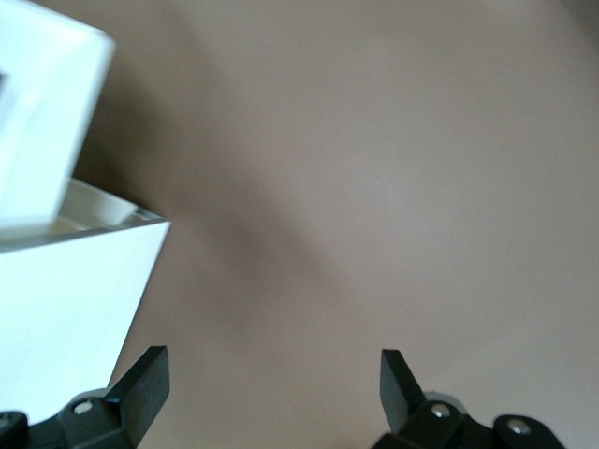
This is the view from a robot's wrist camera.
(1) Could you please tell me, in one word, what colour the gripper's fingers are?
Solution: Black
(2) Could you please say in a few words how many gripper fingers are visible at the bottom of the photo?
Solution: Two gripper fingers
(3) What is the depth value of the spot @ [65, 299]? Tell me briefly.
Solution: Roughly 337mm from the viewpoint.
(4) How far away from the viewer does point [360, 65] sit? Tell me briefly.
Solution: 461mm.
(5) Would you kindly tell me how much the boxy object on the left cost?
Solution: I can't tell what it cost from the photo.
(6) Could you figure out which of point [231, 133] and point [37, 60] is farther away? Tell me briefly.
Solution: The farther one is point [231, 133].
